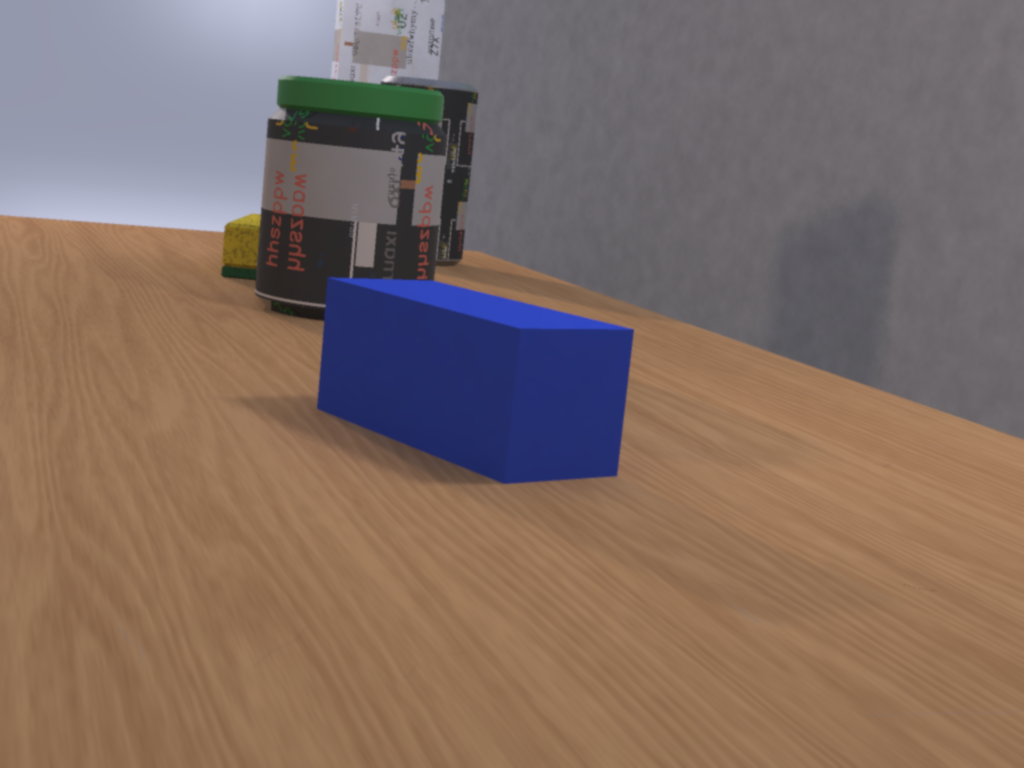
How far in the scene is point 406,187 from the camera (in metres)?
0.690

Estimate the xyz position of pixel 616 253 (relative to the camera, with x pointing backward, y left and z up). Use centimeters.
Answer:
(-464.9, -31.6, 39.5)

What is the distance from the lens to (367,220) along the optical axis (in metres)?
0.684

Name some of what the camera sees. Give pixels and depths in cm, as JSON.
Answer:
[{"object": "block", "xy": [476, 378], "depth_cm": 41.7}]

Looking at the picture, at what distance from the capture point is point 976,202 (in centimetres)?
340.8

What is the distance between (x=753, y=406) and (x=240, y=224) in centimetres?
35.6

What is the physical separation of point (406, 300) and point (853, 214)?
343.9 centimetres

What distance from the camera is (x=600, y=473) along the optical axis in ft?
1.405

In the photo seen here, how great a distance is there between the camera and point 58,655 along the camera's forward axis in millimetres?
252

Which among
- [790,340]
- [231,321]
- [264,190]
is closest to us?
[231,321]

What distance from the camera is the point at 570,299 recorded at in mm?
903

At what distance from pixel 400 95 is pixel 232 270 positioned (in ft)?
0.626

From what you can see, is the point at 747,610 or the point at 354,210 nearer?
the point at 747,610

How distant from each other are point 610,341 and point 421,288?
79 mm

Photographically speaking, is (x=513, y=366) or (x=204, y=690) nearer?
(x=204, y=690)

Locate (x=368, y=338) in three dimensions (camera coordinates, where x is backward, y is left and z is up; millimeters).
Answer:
(-461, 43, 14)

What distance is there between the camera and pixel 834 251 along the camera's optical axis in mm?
3808

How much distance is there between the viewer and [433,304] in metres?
0.436
